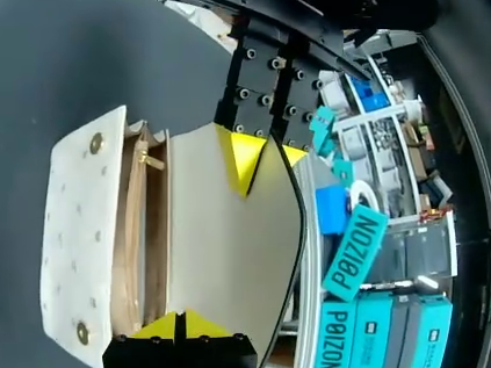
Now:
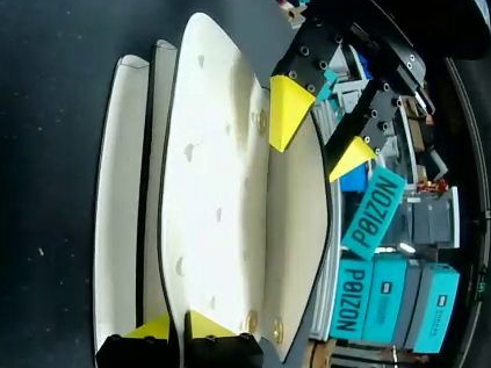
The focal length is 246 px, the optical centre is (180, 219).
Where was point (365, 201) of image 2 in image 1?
[344, 242]
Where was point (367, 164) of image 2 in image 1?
[349, 203]
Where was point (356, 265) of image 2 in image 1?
[338, 307]
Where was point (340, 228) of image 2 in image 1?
[320, 270]
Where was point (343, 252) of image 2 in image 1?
[323, 295]
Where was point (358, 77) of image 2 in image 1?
[357, 112]
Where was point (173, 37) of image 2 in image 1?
hidden
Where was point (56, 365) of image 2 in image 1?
out of view
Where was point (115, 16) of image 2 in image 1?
[29, 139]
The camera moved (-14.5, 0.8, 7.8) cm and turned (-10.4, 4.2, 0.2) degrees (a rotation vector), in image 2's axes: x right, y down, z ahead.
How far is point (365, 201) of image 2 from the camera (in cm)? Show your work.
Match in image 1: (344, 242)
Lens distortion: too large to triangulate
Depth by eye ~ 73.5 cm
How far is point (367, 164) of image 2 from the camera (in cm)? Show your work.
Match in image 1: (349, 203)
Lens distortion: too large to triangulate
Depth by eye ~ 80.3 cm
